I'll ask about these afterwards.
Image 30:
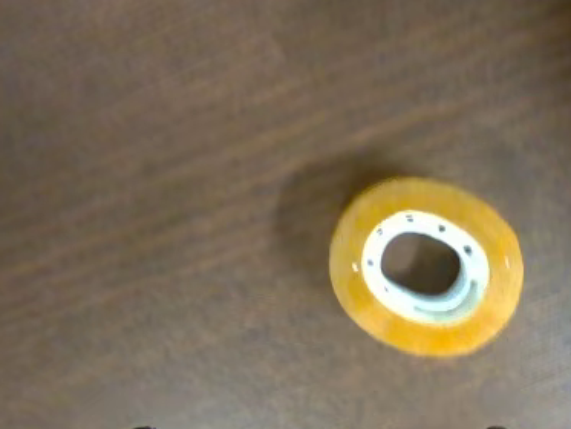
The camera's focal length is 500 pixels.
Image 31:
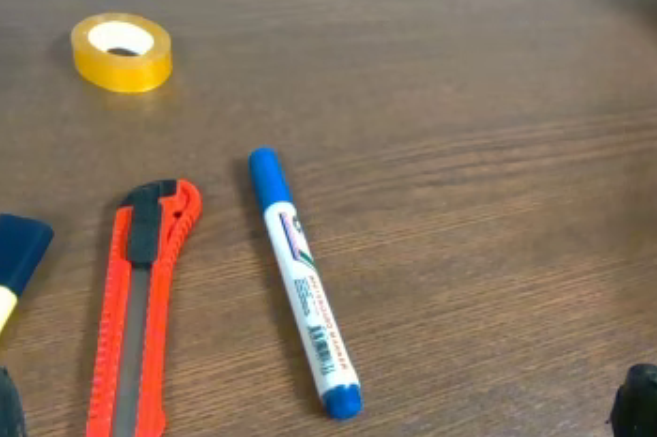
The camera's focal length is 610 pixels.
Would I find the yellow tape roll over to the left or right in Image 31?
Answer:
left
